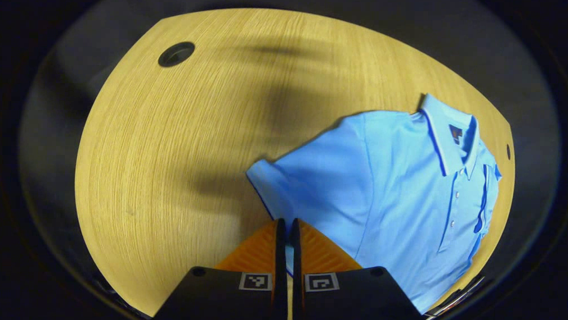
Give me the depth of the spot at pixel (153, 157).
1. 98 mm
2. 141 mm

2

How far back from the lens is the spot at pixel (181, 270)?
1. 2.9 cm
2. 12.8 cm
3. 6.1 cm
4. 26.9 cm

2

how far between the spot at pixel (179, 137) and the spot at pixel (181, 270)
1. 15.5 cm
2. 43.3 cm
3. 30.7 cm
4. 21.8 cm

1

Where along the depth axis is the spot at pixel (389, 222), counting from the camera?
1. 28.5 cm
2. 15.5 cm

2

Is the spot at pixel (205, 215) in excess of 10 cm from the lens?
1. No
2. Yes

2

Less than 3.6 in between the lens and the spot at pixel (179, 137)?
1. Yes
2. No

2

